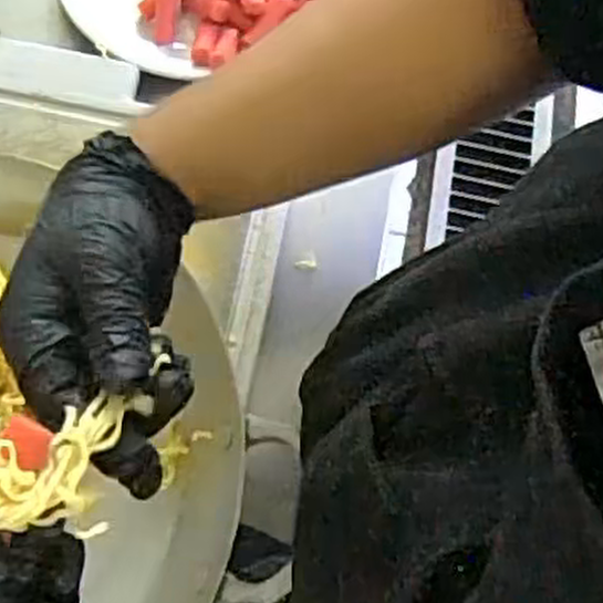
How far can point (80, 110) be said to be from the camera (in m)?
0.574

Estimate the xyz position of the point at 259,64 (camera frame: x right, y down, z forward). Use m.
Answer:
(-0.019, -0.108, 0.393)

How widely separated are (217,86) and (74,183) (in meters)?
0.084

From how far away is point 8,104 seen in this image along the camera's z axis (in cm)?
57.1

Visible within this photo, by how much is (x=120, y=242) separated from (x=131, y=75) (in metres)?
0.285

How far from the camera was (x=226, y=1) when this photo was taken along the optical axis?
0.612 m

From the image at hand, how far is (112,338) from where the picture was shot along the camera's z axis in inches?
12.64

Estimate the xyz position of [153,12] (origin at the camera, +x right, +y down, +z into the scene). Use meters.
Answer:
(-0.107, -0.210, 0.613)

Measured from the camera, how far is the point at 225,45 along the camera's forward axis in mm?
596

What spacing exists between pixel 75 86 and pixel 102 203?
263 mm

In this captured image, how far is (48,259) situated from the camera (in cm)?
34.3

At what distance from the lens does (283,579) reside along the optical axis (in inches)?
16.56

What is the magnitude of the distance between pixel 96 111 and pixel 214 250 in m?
0.143

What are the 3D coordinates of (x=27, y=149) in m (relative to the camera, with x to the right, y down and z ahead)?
(-0.182, -0.099, 0.560)

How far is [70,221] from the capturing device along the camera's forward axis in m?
0.343

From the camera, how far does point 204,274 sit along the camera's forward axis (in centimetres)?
51.8
